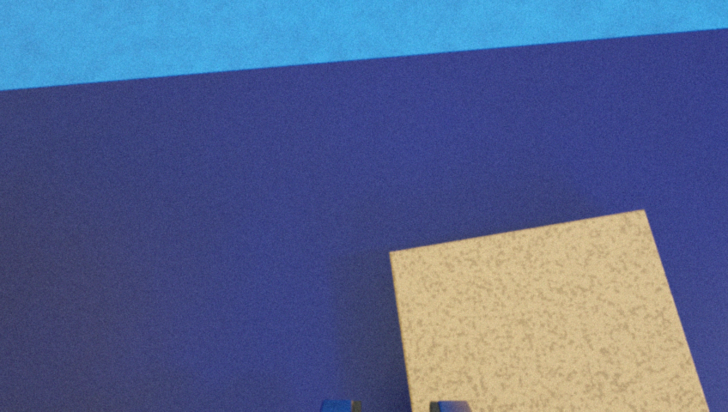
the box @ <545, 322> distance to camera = 17.9 cm
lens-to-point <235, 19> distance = 137.8 cm
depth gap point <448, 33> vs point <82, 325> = 98.0 cm
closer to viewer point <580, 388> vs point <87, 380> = Point <580, 388>
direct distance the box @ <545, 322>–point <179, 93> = 22.2 cm
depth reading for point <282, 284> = 23.4 cm
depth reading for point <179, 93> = 27.9 cm
